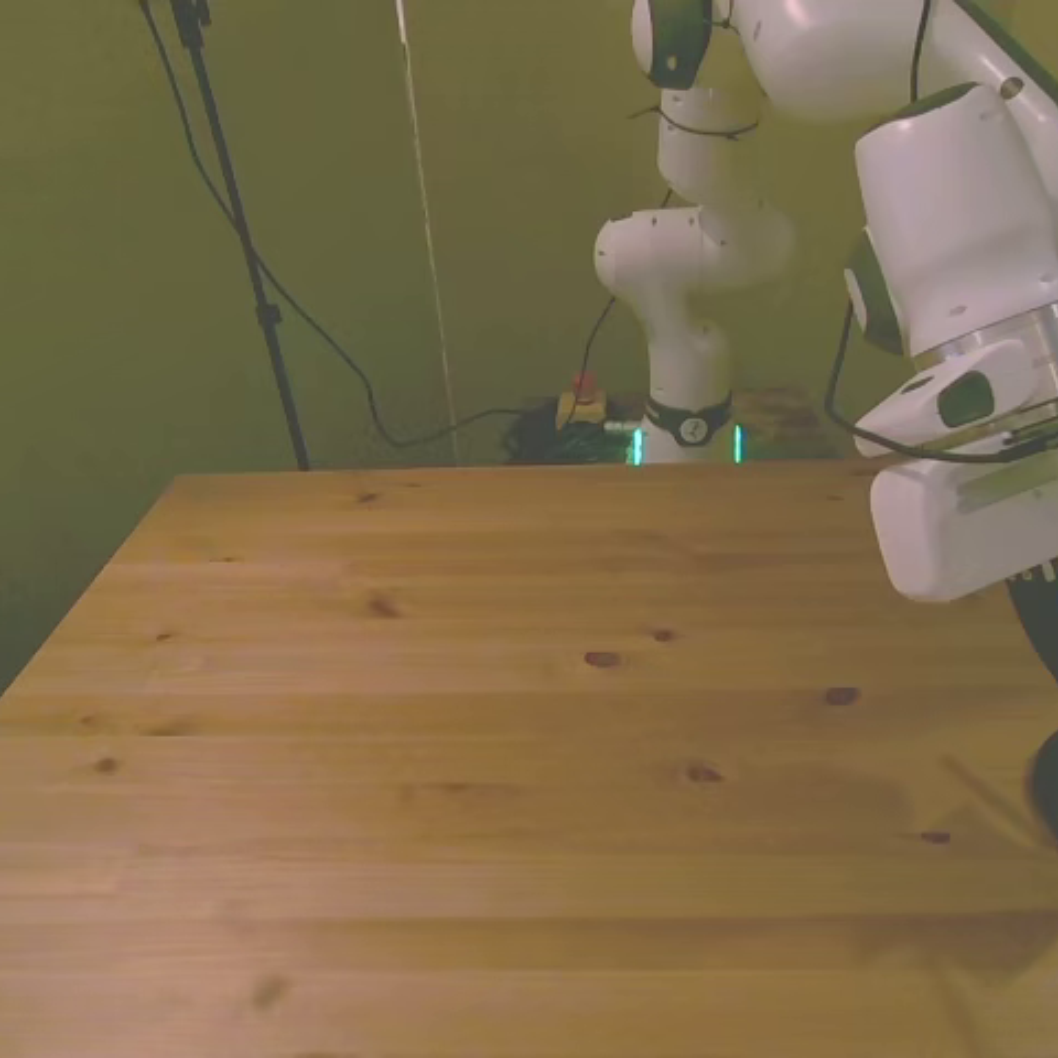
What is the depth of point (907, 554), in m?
0.44
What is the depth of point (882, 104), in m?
0.63
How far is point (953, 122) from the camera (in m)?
0.43
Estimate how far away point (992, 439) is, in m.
0.43
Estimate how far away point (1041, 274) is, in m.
0.43
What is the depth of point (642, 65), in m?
0.79
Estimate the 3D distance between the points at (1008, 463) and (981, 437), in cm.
3.0
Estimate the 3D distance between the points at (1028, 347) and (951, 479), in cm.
7.3
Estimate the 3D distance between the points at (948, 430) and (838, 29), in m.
0.34
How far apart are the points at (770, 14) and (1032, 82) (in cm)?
19.2
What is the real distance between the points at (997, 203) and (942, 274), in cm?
4.0
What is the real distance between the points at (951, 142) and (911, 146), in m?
0.02
